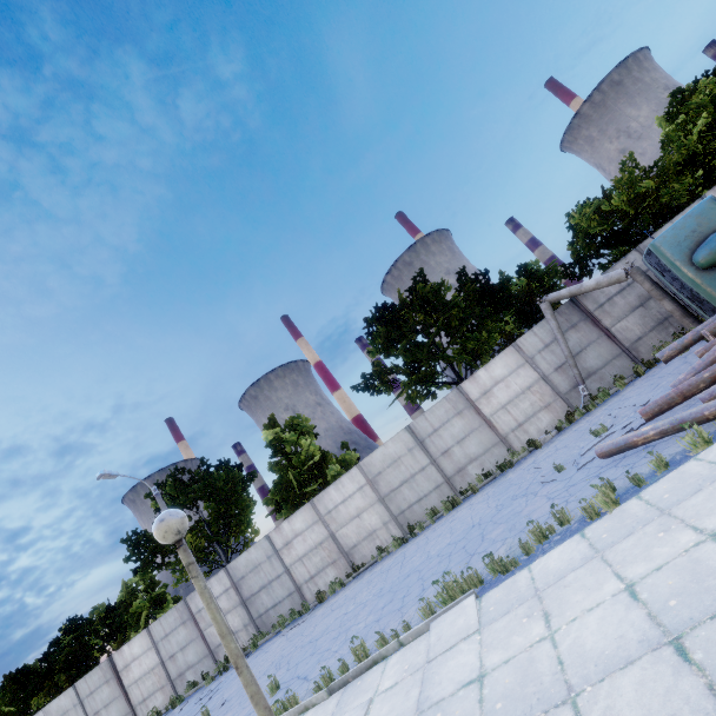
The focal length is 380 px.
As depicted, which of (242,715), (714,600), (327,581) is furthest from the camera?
(327,581)

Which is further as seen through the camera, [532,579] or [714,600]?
[532,579]

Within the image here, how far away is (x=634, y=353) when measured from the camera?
1457 centimetres

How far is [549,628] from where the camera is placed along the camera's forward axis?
438 centimetres

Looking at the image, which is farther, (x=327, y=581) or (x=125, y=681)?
(x=125, y=681)

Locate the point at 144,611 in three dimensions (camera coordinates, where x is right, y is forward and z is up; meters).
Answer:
(-14.27, 24.81, -16.99)

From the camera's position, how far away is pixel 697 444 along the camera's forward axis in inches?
226

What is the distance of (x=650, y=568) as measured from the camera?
13.6ft

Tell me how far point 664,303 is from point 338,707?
50.1 feet

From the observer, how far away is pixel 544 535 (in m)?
6.56

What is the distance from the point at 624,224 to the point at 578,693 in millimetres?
20002

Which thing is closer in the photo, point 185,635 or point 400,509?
point 400,509

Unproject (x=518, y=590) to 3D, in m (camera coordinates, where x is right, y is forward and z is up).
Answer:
(2.44, 5.64, -3.54)

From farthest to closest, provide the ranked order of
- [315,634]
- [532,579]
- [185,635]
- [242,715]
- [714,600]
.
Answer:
[185,635], [315,634], [242,715], [532,579], [714,600]

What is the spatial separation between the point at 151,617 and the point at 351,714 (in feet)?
92.5

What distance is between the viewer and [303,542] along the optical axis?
17542mm

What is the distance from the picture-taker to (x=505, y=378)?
628 inches

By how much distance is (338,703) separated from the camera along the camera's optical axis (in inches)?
248

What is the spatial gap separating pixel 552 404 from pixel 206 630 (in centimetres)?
1953

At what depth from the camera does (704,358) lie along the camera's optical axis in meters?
8.03

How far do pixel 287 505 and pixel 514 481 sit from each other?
11854 millimetres

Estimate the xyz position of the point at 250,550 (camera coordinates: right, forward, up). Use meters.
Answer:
(-5.28, 18.28, -9.47)

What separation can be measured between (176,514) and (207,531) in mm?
23635
